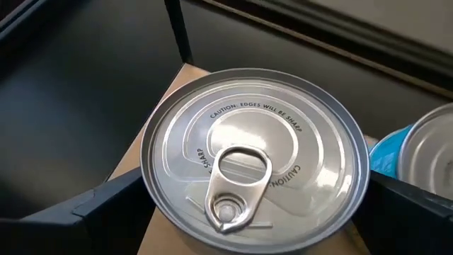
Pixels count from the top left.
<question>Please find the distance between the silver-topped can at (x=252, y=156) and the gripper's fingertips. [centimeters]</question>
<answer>Around 2.4 centimeters</answer>
